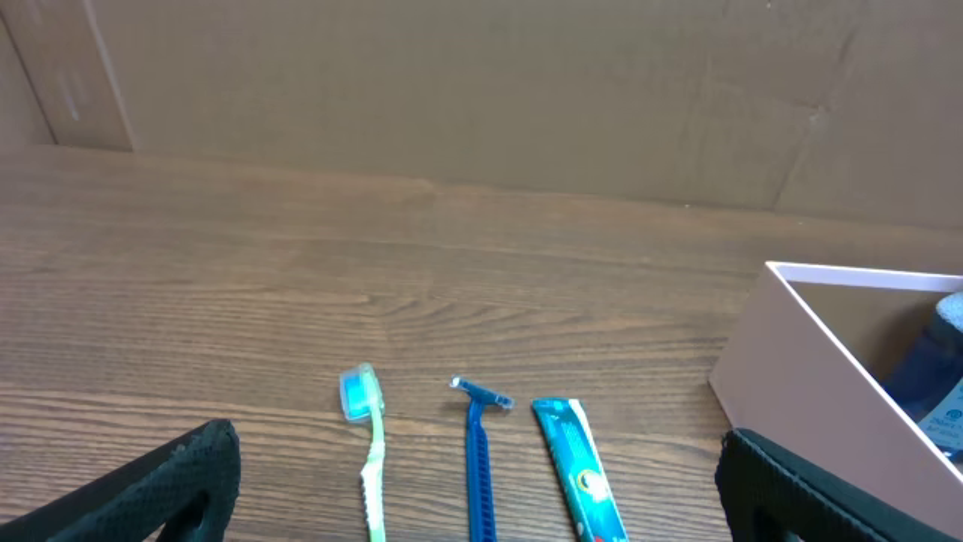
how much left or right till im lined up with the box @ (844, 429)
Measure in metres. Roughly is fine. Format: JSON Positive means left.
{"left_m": -0.17}

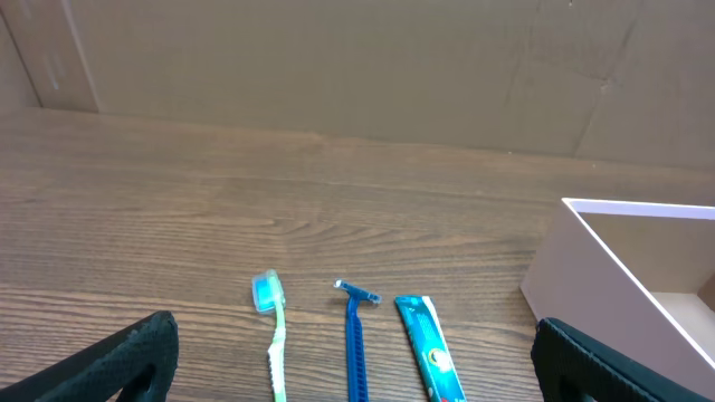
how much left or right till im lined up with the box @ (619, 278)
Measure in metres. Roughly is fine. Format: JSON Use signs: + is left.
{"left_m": -0.17}

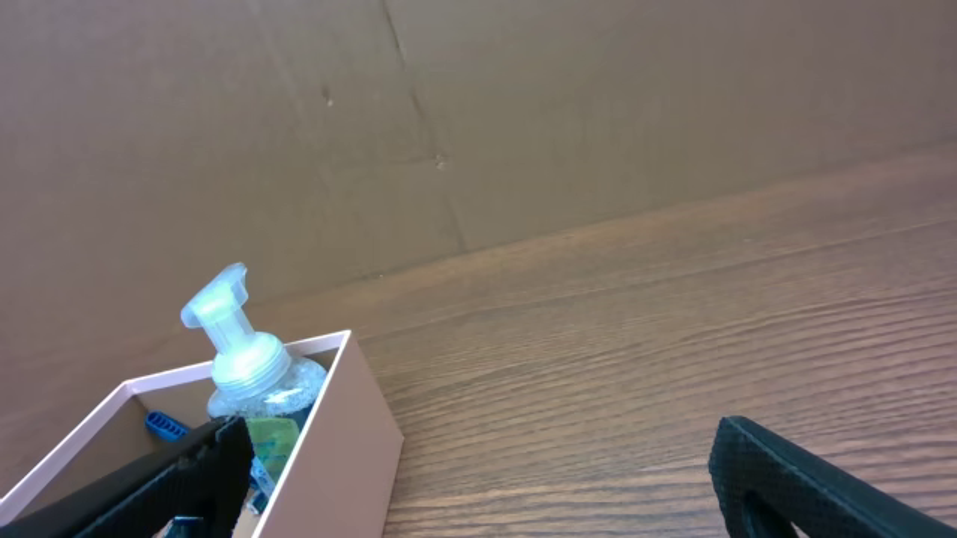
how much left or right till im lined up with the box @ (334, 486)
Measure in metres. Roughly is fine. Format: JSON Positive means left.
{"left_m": 0.08}

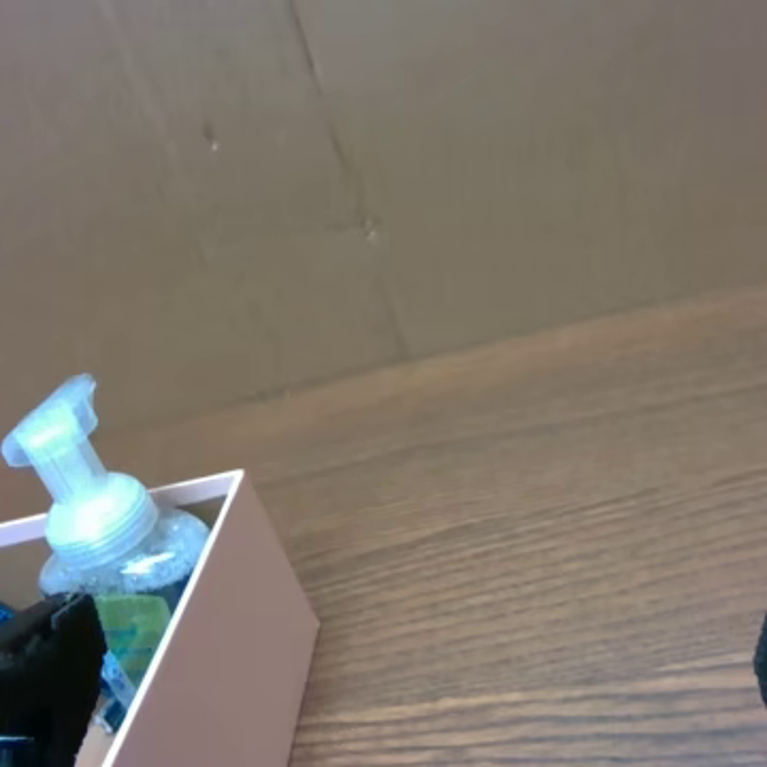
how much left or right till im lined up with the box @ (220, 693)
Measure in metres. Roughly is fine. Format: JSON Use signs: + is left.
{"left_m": 0.08}

